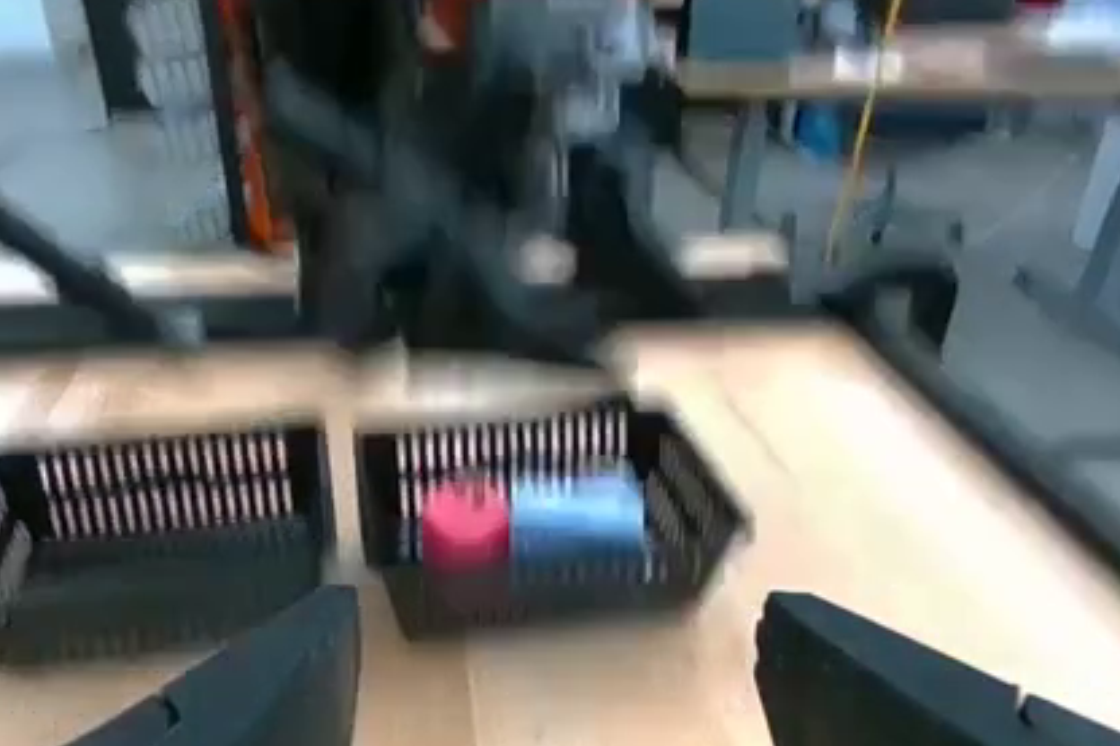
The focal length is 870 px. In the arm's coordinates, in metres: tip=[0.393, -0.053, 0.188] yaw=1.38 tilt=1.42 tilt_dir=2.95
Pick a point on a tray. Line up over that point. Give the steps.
Tray: at (133, 545)
Where the gripper would land: below the image
Error right in the image ≈ -0.172 m
Error up in the image ≈ 0.253 m
Image right, in the arm's axes = (cos(yaw), sin(yaw)) = (cos(1.38), sin(1.38)) = (0.190, 0.982)
Image up, in the arm's axes = (-sin(yaw), cos(yaw)) = (-0.982, 0.190)
Move = error right * image right + error up * image up = -0.172 * (0.190, 0.982) + 0.253 * (-0.982, 0.190) = (-0.281, -0.121) m
Target = tip + move = (0.393, -0.053) + (-0.281, -0.121) = (0.112, -0.174) m
Distance to move = sqrt((-0.281)^2 + (-0.121)^2) = 0.306 m
Lined up before the move (within 0.02 m)? 0.306 >= 0.02, so no
